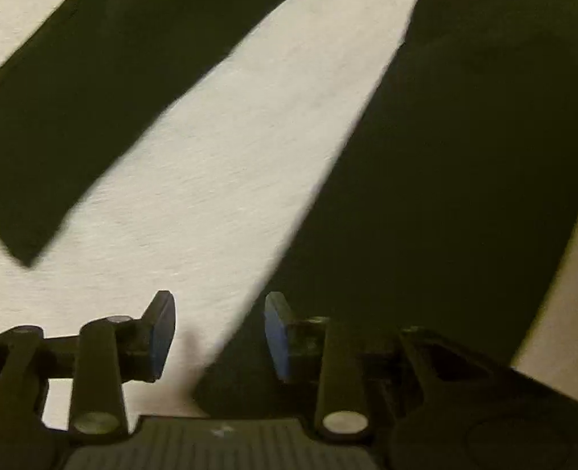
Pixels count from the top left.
point 205,276 camera range = 0.232 m
measured depth of point 22,274 = 0.231 m
point 459,124 depth (from camera) = 0.247 m
sensor-to-point 56,202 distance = 0.242 m
Euclidean distance point 521,16 to point 22,274 = 0.403 m
